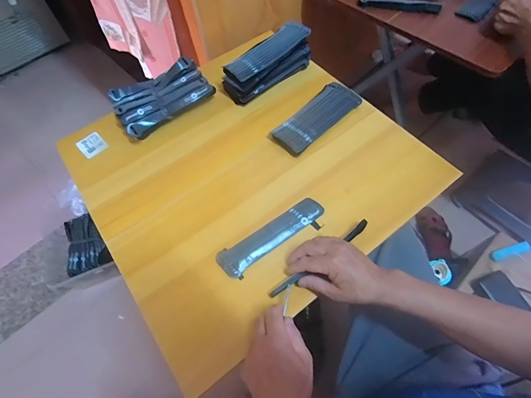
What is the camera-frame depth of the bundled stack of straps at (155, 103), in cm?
65.6
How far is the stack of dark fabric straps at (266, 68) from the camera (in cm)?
67.8
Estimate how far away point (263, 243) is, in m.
0.513
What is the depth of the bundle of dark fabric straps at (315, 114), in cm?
63.8
